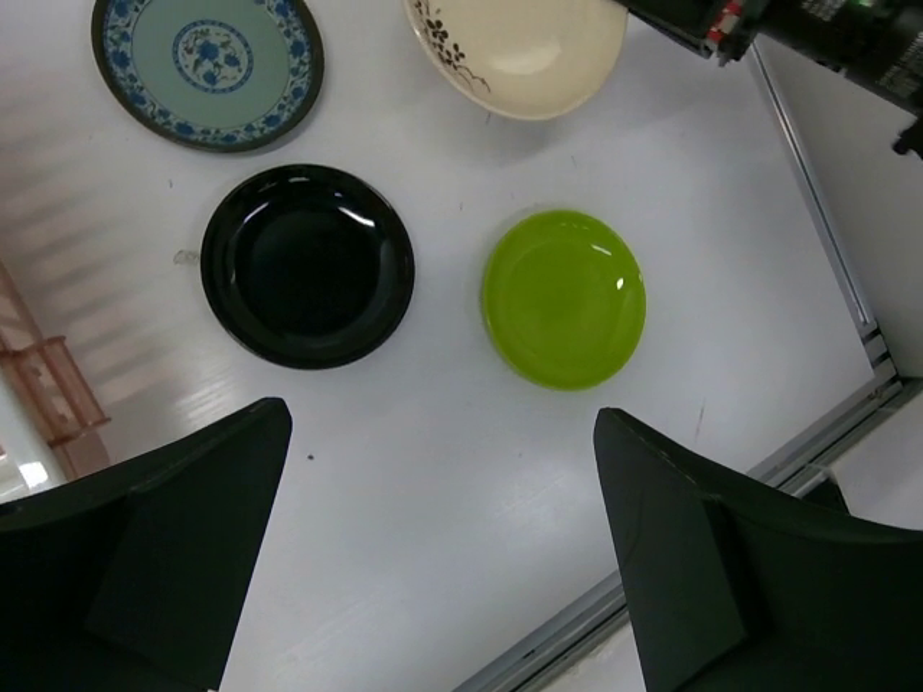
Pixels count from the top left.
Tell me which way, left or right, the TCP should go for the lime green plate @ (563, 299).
right
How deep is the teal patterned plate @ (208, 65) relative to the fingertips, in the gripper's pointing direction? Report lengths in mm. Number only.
334
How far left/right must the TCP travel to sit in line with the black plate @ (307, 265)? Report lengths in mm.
109 left
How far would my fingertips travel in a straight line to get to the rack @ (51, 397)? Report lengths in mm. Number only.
200
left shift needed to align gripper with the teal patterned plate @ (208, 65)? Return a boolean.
true
